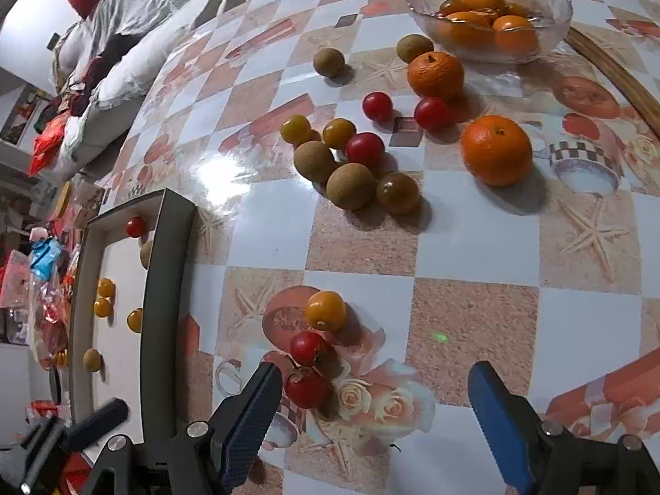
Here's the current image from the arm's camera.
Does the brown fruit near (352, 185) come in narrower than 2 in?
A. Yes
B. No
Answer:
A
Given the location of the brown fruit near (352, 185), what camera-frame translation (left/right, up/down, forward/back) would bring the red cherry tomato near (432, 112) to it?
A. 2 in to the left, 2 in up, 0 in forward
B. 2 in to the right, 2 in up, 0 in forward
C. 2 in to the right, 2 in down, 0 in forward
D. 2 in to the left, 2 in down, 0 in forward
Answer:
D
